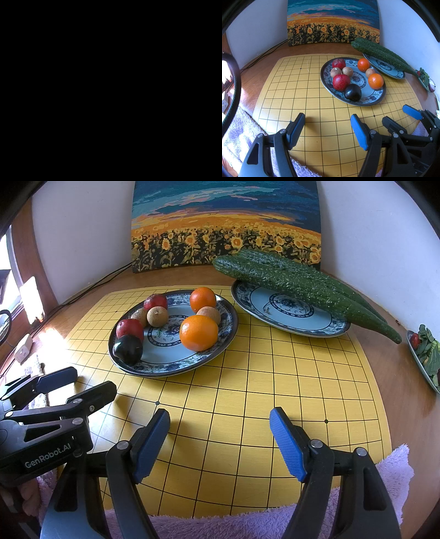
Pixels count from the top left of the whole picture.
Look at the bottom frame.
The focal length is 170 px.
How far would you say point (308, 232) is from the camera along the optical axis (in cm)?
27.7

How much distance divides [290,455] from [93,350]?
0.236 metres

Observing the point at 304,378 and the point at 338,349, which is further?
the point at 338,349

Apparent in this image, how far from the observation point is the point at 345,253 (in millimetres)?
288

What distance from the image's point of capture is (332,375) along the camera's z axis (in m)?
0.144

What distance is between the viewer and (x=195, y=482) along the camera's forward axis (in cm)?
9.2

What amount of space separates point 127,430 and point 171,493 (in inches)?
2.35

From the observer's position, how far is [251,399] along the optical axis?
5.19 inches

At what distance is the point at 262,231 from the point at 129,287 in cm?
32.8

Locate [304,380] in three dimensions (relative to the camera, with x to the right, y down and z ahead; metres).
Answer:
(0.077, 0.013, 0.142)

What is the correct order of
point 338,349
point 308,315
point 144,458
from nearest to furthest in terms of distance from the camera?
point 144,458 < point 338,349 < point 308,315

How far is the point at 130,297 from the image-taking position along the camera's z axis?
25.8cm

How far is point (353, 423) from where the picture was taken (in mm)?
110

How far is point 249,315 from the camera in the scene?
203mm

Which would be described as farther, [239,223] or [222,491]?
[239,223]

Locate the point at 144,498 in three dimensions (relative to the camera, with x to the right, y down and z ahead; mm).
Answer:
(-53, 92, 82)

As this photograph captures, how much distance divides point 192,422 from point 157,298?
149mm
